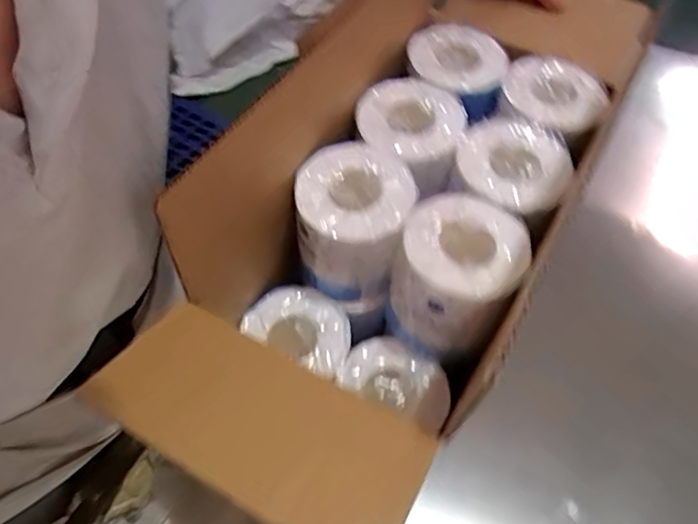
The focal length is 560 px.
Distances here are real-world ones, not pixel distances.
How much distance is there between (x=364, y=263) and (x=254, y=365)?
142 mm

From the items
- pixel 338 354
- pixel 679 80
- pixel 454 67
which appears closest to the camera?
pixel 338 354

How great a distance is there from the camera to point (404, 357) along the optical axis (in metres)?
0.482

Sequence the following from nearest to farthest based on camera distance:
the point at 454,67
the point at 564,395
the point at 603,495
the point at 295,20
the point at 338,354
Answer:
1. the point at 338,354
2. the point at 454,67
3. the point at 603,495
4. the point at 564,395
5. the point at 295,20

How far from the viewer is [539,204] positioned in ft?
1.507

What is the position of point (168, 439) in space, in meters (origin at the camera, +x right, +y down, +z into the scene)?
(-0.100, 0.098, 0.311)

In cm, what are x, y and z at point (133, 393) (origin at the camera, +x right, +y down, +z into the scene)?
(-12.6, 7.7, 32.9)

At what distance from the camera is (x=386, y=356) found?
48.7cm

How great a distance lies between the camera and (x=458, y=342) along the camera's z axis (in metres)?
0.442

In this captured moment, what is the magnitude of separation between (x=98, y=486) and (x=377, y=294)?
0.954 ft

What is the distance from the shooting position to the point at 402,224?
43.3cm

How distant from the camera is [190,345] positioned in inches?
14.32

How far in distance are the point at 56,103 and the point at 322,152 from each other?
0.257 meters

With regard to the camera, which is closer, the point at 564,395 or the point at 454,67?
the point at 454,67

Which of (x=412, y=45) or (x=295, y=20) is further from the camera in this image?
(x=295, y=20)

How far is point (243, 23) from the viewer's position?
1931mm

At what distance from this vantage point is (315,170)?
44.8cm

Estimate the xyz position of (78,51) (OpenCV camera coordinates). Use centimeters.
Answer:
(-10.6, -8.2, 22.0)

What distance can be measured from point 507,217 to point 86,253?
0.299m

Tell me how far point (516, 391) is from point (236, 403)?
1.984 ft

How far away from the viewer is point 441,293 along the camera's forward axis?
402mm

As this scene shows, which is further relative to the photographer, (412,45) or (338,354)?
(412,45)

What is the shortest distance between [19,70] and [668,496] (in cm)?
82.6
